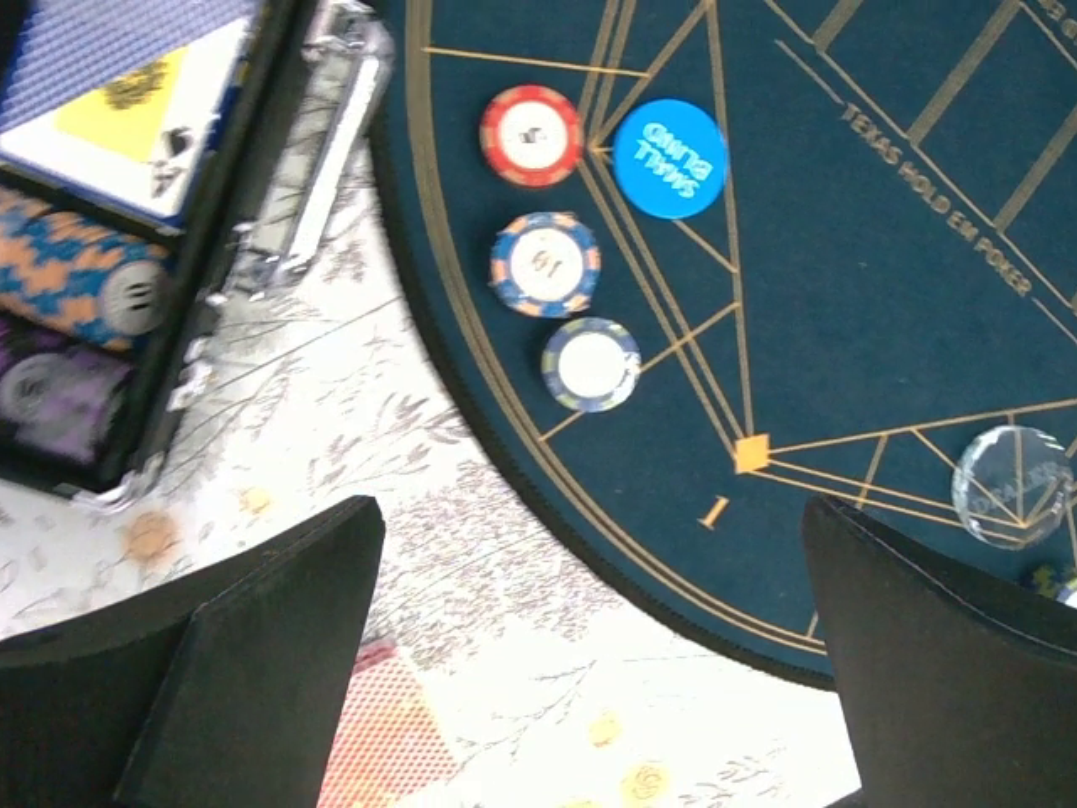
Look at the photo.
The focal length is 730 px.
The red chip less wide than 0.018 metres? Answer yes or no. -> no
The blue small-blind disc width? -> roughly 0.051 metres
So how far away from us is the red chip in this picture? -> 0.293 metres from the camera.
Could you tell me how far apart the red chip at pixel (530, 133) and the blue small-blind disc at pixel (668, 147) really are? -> The distance is about 0.061 metres.
